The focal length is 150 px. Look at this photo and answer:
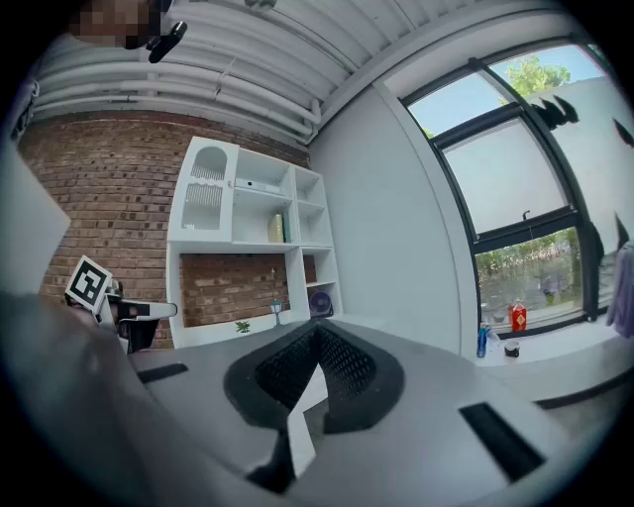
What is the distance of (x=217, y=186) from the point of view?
0.679 metres

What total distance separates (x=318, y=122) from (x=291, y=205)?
103.6cm

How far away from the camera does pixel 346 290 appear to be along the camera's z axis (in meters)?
1.138

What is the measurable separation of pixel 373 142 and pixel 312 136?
2.508 ft

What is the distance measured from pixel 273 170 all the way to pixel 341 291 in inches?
43.23

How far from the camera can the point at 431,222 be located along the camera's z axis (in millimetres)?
733

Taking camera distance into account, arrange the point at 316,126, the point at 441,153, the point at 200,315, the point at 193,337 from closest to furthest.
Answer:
the point at 193,337 → the point at 200,315 → the point at 441,153 → the point at 316,126

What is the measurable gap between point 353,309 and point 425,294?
1.732 feet

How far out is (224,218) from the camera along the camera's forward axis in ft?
2.214

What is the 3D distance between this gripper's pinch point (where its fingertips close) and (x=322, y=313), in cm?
92.5

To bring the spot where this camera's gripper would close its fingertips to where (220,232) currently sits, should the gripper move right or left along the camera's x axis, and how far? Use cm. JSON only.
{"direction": "left", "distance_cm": 47.0}

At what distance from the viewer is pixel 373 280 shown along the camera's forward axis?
0.978 meters

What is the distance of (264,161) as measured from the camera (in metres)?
0.965

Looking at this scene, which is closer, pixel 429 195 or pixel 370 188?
pixel 429 195

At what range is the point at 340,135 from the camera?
1.279 meters

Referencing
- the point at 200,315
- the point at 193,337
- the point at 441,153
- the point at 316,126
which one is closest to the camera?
the point at 193,337

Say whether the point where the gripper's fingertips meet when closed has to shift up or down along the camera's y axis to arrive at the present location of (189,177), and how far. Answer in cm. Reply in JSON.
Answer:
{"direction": "up", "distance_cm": 42.8}

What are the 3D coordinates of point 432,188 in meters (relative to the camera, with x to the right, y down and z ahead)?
(0.672, -0.361, 0.721)

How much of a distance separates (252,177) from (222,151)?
343 mm

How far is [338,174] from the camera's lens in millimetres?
1279

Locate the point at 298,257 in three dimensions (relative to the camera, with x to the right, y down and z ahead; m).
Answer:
(-0.128, 0.053, 0.956)

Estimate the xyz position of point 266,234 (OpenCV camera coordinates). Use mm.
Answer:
(-385, -117, 1082)

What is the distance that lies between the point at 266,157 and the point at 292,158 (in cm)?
74.2

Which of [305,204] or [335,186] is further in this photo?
[335,186]

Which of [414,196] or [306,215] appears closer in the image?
[414,196]

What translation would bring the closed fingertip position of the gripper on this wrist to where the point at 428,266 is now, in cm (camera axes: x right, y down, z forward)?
(63.2, 4.4, 63.0)

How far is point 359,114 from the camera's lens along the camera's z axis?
1109 mm
